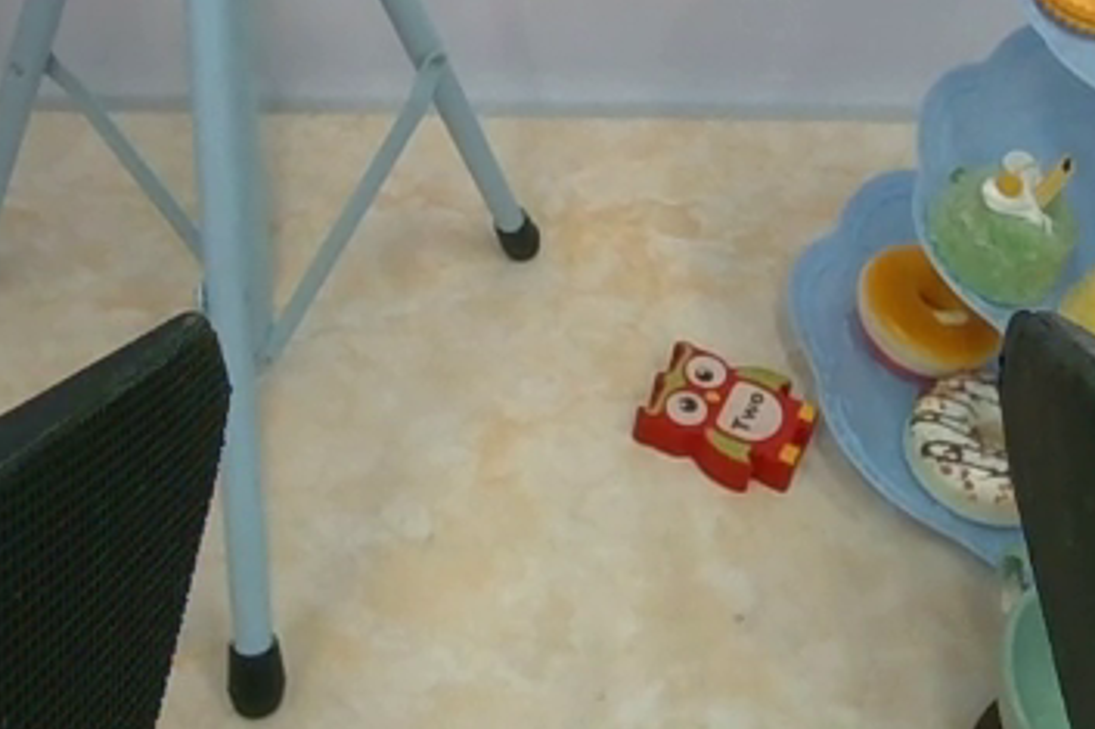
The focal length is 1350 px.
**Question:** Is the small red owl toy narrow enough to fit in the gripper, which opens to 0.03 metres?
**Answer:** No

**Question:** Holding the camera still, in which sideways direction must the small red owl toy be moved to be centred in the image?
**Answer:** Left

